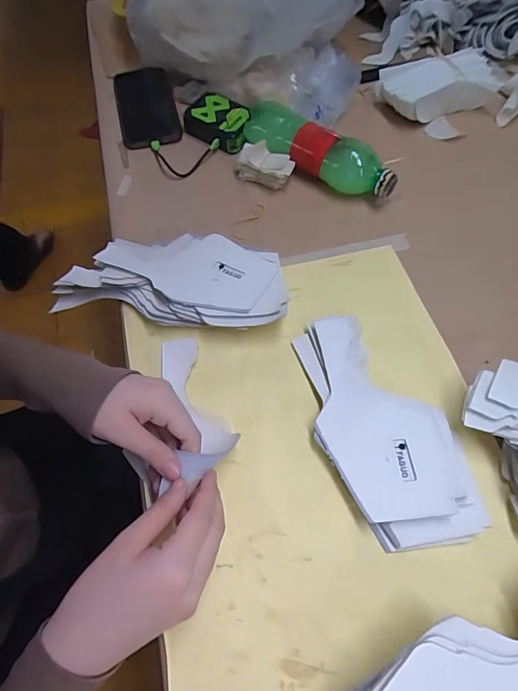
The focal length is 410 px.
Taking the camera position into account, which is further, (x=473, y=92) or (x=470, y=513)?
(x=473, y=92)

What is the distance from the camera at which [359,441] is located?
35.5 centimetres

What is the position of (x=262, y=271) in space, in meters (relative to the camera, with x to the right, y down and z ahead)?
(0.004, -0.078, 0.431)

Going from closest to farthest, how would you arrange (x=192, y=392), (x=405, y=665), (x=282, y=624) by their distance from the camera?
(x=405, y=665) < (x=282, y=624) < (x=192, y=392)

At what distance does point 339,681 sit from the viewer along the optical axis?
0.967ft

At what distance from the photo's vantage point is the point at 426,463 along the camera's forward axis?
346mm

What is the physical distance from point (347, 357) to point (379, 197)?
8.34 inches

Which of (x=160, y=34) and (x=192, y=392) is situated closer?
(x=192, y=392)

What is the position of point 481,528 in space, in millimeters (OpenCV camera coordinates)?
(180, 149, 332)

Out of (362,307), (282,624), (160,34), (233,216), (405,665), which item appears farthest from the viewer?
(160,34)

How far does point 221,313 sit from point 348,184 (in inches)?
9.56

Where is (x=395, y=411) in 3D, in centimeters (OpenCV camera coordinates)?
(12.2, 5.9, 36.7)

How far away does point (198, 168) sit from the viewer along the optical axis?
53.2cm

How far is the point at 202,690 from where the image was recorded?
0.962ft

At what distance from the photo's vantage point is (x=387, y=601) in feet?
1.04

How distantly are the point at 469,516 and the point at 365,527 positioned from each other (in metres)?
0.08

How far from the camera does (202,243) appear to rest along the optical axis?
43.9 cm

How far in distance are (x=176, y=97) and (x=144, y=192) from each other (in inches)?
6.65

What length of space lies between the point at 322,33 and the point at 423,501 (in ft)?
1.91

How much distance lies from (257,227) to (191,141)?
18.1 centimetres

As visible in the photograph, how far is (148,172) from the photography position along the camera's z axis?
1.734 ft

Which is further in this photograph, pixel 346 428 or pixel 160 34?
pixel 160 34

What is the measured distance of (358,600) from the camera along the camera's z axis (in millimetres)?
319
